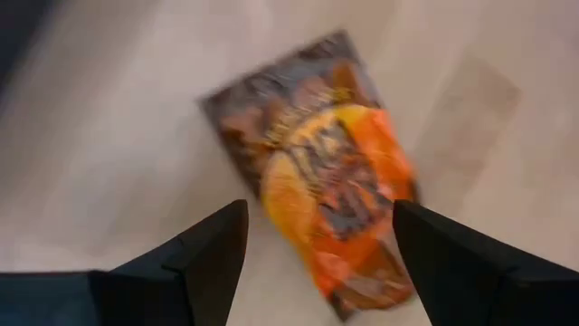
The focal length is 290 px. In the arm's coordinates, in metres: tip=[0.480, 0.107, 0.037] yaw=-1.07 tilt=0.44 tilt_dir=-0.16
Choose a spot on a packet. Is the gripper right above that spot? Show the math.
Packet: at (300, 121)
Spot straight below the gripper: (298, 207)
Offset right in the image ~ 0.004 m
Offset up in the image ~ 0.040 m
Image right, in the arm's axes = (cos(yaw), sin(yaw)) = (cos(-1.07), sin(-1.07)) = (0.480, -0.877)
Image up, in the arm's axes = (-sin(yaw), cos(yaw)) = (0.877, 0.480)
Move = offset right * image right + offset up * image up = 0.004 * (0.480, -0.877) + 0.040 * (0.877, 0.480) = (0.037, 0.016) m
New position = tip + move = (0.480, 0.107) + (0.037, 0.016) = (0.517, 0.123) m
Length of the move = sqrt(0.037**2 + 0.016**2) = 0.040 m
Lined up (within 0.02 m)? 0.040 >= 0.02, so no
